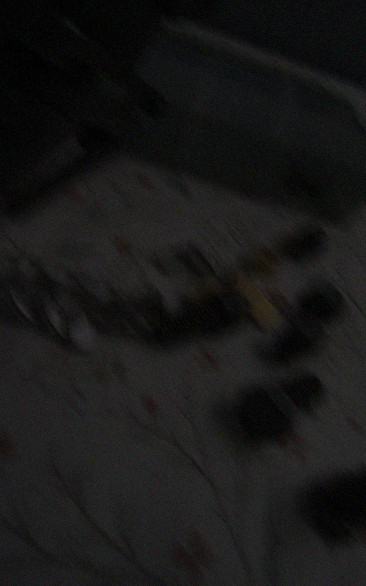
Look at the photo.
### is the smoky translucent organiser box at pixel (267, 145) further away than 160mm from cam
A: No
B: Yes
B

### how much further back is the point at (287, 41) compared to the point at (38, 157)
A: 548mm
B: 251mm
A

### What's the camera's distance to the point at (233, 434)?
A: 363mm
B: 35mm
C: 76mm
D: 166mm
D

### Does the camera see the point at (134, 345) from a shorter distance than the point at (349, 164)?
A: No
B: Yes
B

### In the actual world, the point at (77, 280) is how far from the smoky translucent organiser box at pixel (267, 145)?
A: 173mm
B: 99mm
A

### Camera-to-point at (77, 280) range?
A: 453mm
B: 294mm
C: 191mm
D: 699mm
C

